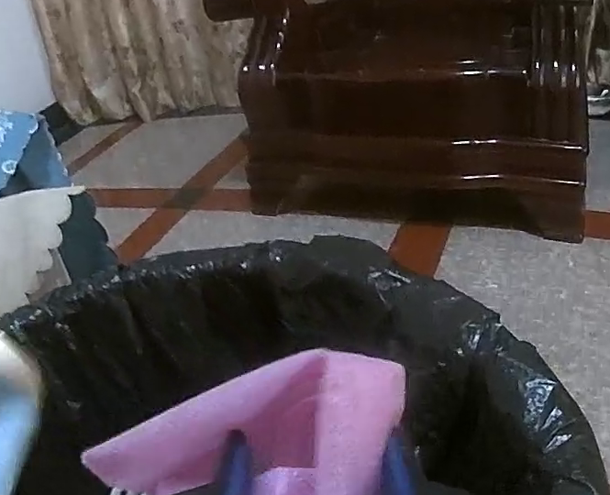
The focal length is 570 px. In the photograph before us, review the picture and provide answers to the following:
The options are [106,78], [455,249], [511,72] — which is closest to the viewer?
[511,72]

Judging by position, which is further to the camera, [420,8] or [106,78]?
[106,78]

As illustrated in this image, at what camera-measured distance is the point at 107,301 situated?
29.2 cm

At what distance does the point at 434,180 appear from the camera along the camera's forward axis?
1.19m

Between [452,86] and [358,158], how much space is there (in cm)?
27.3

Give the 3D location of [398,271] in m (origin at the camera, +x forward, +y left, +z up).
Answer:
(0.252, -0.042, -0.011)

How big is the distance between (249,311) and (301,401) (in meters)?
0.17

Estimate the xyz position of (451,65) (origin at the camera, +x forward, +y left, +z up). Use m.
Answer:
(1.104, -0.300, 0.382)

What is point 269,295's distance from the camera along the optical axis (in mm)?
277

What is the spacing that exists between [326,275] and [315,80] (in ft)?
3.31

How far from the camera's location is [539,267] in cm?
105.8

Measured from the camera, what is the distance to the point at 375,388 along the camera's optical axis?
113 millimetres

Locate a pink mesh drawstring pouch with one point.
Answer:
[286,462]

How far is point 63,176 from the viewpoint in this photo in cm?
117.2

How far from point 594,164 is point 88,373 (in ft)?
4.73

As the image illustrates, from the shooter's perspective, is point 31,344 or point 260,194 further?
point 260,194

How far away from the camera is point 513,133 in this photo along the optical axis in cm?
107.9

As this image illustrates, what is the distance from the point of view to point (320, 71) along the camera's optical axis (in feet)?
3.96
